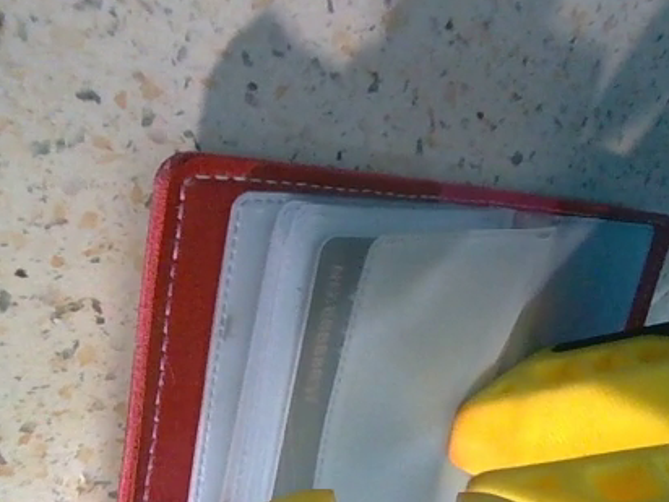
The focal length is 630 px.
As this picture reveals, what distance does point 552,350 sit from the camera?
0.520 feet

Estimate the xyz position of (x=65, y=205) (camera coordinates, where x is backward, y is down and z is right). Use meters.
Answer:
(-0.091, -0.006, -0.037)

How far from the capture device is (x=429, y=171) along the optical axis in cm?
12.9

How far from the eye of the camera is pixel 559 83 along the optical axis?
0.475ft

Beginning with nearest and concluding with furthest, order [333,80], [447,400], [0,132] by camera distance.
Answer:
[0,132]
[333,80]
[447,400]

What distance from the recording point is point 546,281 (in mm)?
152

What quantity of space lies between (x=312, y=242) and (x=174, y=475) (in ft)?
0.14

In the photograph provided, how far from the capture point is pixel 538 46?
137mm

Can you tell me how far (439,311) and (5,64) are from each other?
85 mm

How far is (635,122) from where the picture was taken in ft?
0.55

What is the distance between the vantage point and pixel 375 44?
4.44 inches

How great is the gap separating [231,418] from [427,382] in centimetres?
4.6

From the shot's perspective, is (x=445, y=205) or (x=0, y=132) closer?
(x=0, y=132)

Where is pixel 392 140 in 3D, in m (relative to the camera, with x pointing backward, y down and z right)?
(-0.121, -0.021, 0.011)

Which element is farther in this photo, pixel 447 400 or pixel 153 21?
pixel 447 400

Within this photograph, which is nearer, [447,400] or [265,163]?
[265,163]

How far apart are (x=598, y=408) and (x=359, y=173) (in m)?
0.08

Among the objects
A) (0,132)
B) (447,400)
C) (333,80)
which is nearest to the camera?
(0,132)

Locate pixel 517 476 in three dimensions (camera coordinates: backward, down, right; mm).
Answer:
(-111, 41, 33)

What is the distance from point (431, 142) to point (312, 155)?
28 millimetres

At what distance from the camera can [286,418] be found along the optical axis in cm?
11.2

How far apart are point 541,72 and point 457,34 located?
0.03m

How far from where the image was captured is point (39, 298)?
92mm
